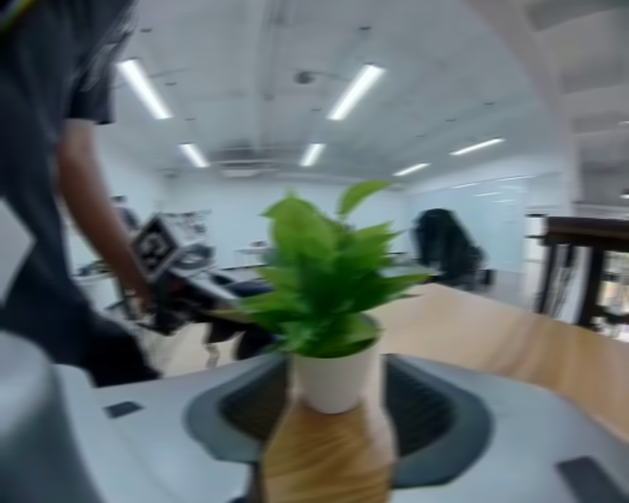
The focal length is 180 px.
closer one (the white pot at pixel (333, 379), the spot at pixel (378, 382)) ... The white pot at pixel (333, 379)
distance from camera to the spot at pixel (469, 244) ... 1.377 m
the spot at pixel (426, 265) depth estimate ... 1.719 m
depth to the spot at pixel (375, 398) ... 0.197 m
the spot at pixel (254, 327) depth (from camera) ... 0.241 m
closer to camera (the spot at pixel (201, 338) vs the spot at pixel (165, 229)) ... The spot at pixel (165, 229)
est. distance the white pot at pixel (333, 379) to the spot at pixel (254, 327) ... 0.132 m
